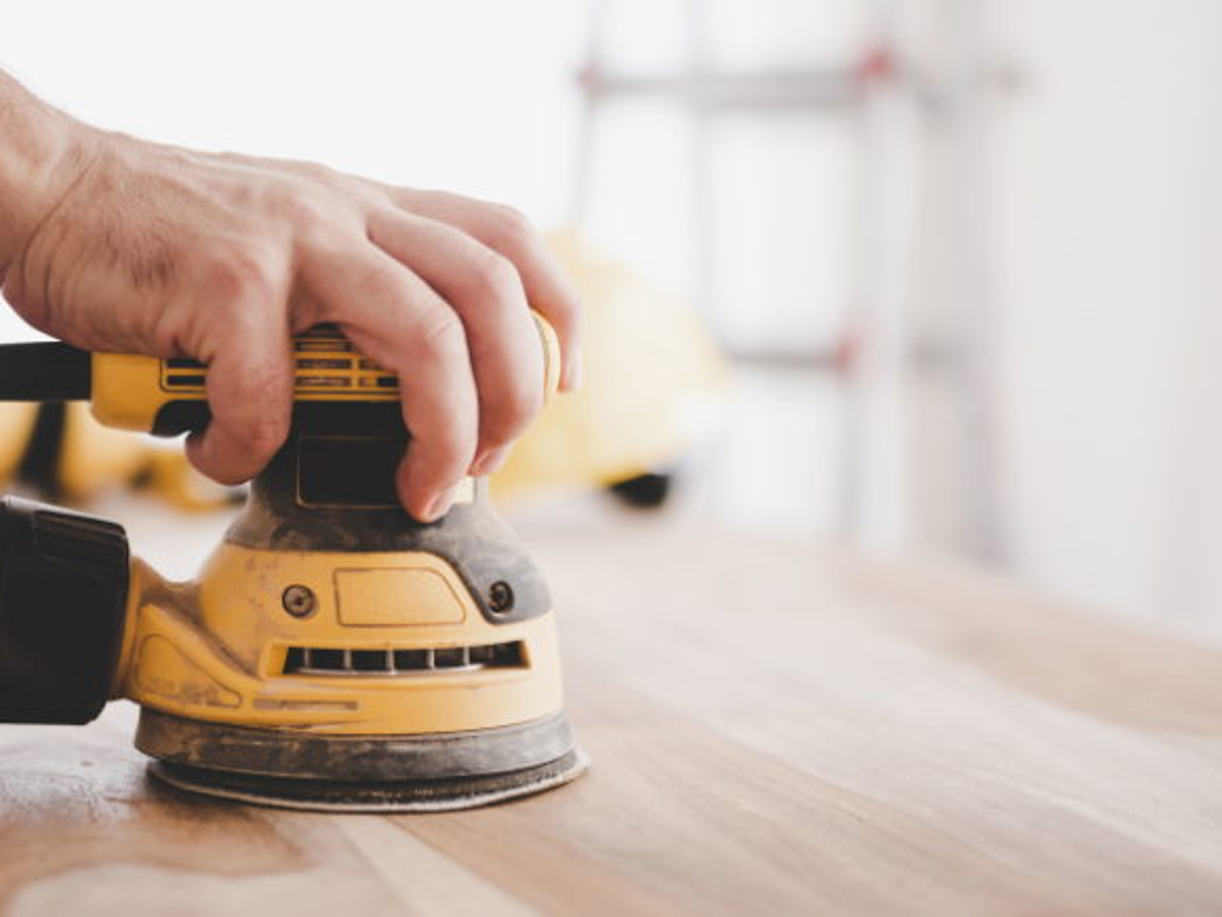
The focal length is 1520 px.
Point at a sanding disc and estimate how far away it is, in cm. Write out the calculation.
Pixel: (371, 789)
Edge pixels: (152, 776), (586, 766)
Span in pixels = sqrt((586 - 152)**2 + (776 - 766)**2) = 434 px
Real span ~ 12.5 cm
Depth = focal length * real span / span in pixels = 1520 * 12.5 / 434 = 43.8 cm
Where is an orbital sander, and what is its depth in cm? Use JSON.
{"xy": [68, 601], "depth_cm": 42.9}
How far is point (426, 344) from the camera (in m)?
0.407
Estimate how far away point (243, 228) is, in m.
0.418
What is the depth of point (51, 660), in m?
0.426
